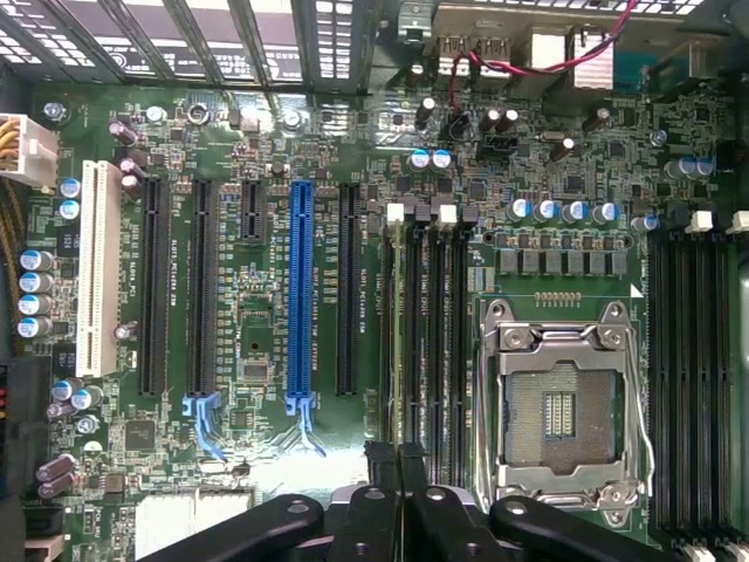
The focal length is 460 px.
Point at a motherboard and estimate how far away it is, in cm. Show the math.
Location: (289, 280)
Opposite edges: (34, 322), (652, 326)
Size in pixels = √((652 - 34)² + (326 - 322)²) = 618 px
True size ≈ 27.3 cm
Depth = focal length × true size / size in pixels = 460 × 27.3 / 618 = 20.3 cm
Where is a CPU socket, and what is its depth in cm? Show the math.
Location: (559, 438)
Opposite edges: (474, 411), (643, 414)
Size in pixels = √((643 - 474)² + (414 - 411)²) = 169 px
True size ≈ 8.0 cm
Depth = focal length × true size / size in pixels = 460 × 8.0 / 169 = 21.8 cm
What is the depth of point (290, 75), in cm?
19.5
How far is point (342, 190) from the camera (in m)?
0.202
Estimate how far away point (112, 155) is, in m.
0.199
